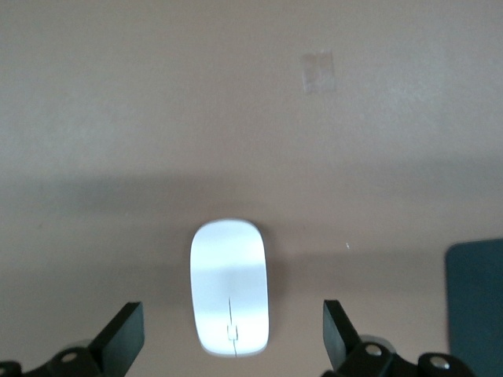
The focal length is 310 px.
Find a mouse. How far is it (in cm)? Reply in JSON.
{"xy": [230, 286], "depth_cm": 23.5}
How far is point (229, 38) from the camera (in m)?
0.216
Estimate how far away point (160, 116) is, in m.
0.225
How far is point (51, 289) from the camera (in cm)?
24.7
